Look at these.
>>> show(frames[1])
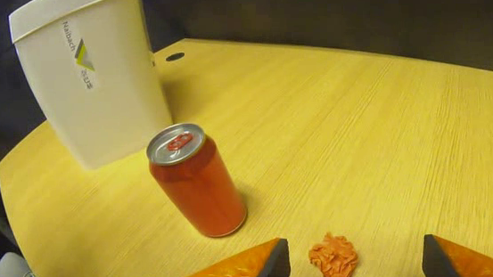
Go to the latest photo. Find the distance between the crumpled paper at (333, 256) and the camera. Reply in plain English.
I'd estimate 206 millimeters.
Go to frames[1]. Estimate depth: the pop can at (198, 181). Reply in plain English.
Close to 224 millimeters.
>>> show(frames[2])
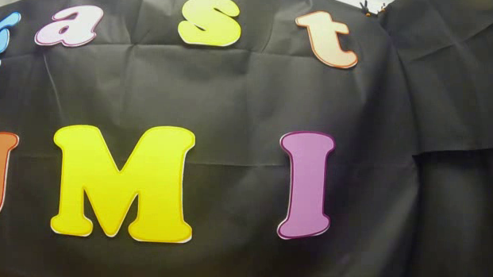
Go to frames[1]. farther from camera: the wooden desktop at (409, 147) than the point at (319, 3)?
nope
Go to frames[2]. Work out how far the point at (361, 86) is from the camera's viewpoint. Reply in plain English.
766 millimeters from the camera.
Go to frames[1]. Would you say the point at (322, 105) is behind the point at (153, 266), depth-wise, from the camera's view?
yep
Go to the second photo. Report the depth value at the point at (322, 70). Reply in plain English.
Roughly 755 millimeters.
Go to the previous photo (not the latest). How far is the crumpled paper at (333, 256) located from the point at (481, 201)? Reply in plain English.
I'd say 167 millimeters.
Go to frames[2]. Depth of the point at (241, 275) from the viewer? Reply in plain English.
Estimated at 537 millimeters.
